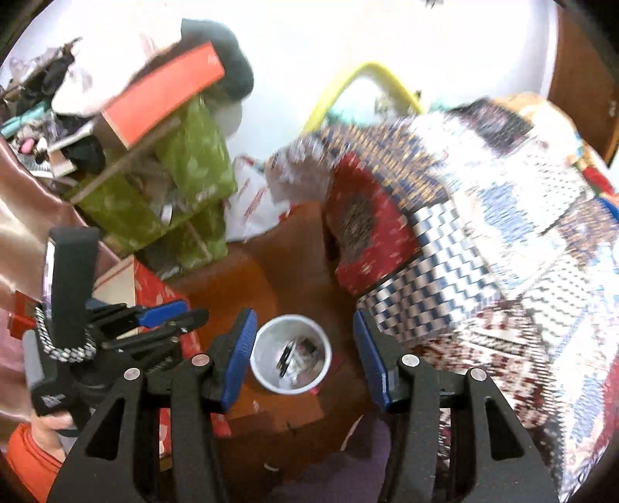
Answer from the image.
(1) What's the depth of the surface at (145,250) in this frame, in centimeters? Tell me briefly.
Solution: The z-distance from the camera to the surface at (145,250) is 72.1 centimeters.
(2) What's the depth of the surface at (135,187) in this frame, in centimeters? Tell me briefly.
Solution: The z-distance from the camera to the surface at (135,187) is 45.4 centimeters.
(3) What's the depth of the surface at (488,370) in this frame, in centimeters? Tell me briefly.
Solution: The z-distance from the camera to the surface at (488,370) is 20.5 centimeters.
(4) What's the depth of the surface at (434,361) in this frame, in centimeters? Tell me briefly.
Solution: The z-distance from the camera to the surface at (434,361) is 25.5 centimeters.
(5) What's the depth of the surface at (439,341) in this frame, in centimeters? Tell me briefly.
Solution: The z-distance from the camera to the surface at (439,341) is 24.9 centimeters.
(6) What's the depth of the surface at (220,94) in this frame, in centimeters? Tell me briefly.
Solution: The z-distance from the camera to the surface at (220,94) is 66.9 centimeters.
